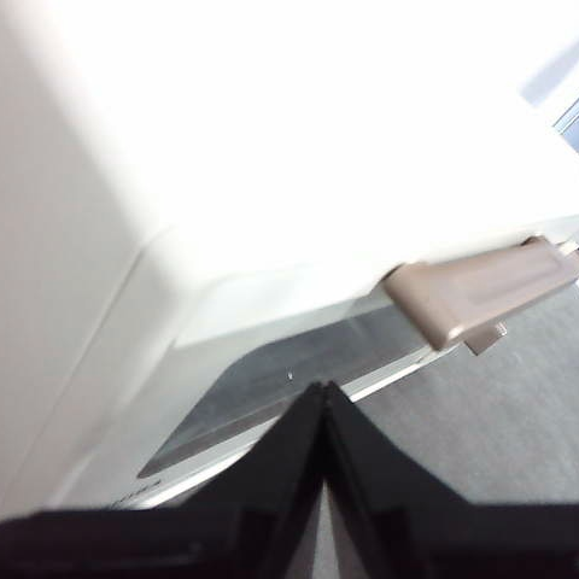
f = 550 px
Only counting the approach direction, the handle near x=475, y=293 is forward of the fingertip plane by 6.8 cm.
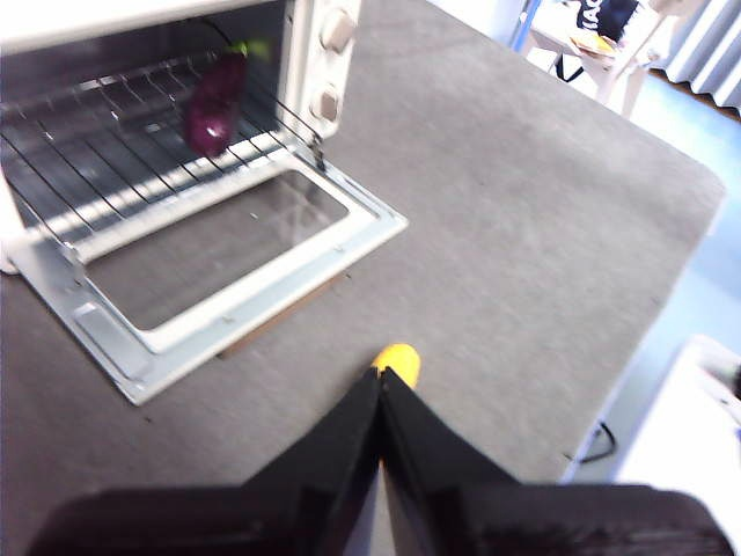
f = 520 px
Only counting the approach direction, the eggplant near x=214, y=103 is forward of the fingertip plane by 37.6 cm.
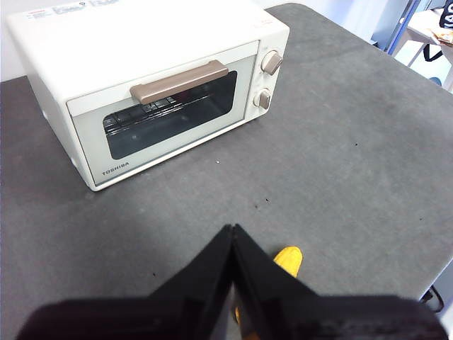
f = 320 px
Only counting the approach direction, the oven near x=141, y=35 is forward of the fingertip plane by 38.3 cm.
